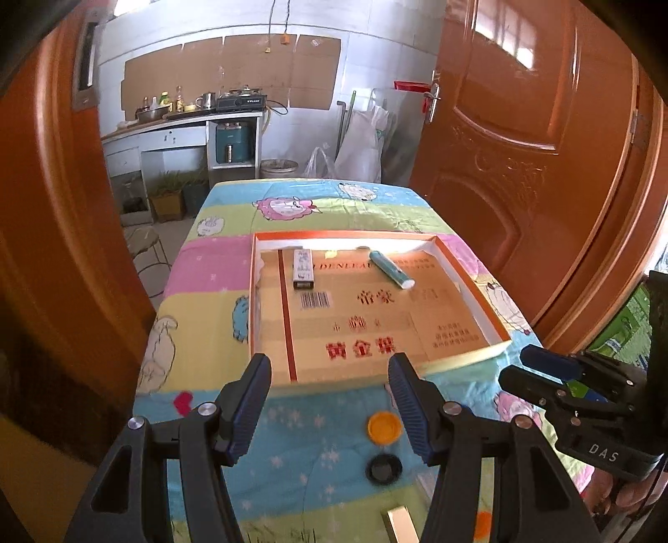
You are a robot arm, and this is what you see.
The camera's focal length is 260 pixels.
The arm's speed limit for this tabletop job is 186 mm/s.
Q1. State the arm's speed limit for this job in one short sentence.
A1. The arm's speed limit is 186 mm/s.

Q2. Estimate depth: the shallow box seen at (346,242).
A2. Around 15.1 inches.

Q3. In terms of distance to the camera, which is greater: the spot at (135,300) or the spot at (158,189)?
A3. The spot at (158,189).

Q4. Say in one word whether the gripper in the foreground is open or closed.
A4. Open

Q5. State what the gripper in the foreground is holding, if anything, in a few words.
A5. Nothing

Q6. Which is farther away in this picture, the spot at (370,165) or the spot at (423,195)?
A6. The spot at (370,165).

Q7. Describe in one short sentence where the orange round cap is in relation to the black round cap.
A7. The orange round cap is next to the black round cap on the tablecloth.

